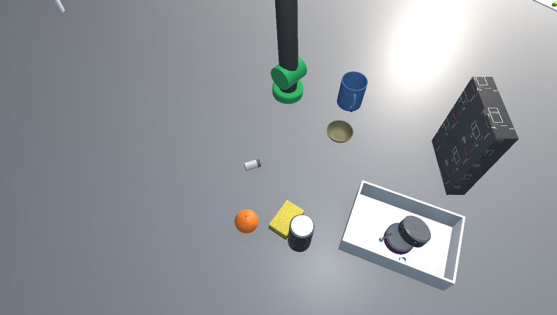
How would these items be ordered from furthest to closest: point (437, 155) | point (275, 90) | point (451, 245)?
point (275, 90) → point (437, 155) → point (451, 245)

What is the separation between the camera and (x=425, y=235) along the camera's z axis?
1025mm

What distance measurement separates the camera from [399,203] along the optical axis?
113.3cm

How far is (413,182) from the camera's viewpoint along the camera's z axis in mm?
1207

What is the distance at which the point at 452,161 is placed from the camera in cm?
114.8

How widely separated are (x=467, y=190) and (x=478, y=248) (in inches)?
6.83

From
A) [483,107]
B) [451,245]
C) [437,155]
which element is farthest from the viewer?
[437,155]

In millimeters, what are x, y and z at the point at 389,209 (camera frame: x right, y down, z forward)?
(338, 156, 1153)

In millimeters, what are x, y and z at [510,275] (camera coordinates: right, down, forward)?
(645, 329, 1056)

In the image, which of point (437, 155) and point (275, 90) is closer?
point (437, 155)

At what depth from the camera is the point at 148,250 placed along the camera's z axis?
3.522 ft

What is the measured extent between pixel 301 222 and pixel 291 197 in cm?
18.2

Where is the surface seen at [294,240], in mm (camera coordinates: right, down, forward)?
(43, 221, 1011)

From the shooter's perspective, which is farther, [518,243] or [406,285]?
[518,243]

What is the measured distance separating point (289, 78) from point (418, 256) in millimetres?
678

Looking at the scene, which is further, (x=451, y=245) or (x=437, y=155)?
(x=437, y=155)

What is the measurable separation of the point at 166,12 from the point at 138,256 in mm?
1057

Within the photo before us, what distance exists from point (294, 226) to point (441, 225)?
0.46 metres

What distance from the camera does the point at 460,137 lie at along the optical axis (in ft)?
3.61

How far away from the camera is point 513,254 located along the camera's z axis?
108.9cm

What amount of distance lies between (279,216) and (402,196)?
0.36 meters

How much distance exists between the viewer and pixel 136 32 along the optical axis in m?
1.55

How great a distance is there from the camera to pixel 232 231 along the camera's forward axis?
1109 millimetres
